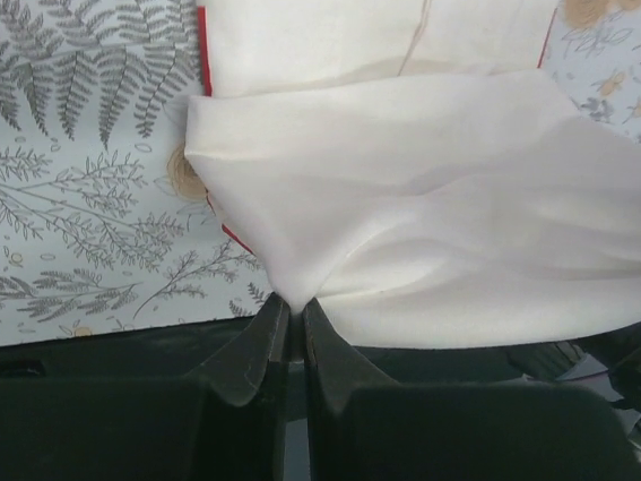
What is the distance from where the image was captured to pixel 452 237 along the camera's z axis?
188 millimetres

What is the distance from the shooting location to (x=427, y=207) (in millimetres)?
195

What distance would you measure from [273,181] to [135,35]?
105mm

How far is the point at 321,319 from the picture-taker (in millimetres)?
115

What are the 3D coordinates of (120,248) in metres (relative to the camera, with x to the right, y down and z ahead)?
(-0.126, 0.005, 0.273)

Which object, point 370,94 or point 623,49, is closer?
point 370,94

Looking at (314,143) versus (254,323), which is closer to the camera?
(254,323)

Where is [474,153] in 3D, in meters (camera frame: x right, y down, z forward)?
(0.093, -0.053, 0.275)

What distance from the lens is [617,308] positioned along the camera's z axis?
0.18 m

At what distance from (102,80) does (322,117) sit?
0.12 m

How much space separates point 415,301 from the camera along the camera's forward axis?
0.16m

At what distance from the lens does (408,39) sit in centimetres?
27.4

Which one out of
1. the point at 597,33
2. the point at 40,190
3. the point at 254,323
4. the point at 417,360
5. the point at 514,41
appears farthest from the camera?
the point at 417,360

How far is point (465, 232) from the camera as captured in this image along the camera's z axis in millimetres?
194

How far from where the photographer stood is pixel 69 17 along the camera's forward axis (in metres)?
0.21

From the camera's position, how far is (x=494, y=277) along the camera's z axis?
0.17 metres

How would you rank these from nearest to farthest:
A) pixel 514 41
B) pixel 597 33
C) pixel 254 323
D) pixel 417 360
pixel 254 323 < pixel 514 41 < pixel 597 33 < pixel 417 360

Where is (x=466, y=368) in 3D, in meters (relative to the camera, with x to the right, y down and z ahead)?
(0.143, 0.126, 0.439)

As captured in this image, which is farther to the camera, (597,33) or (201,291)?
(597,33)

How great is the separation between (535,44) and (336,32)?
14.7 cm

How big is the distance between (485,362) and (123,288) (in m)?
0.35

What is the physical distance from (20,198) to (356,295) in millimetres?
205

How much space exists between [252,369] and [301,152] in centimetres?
17.5
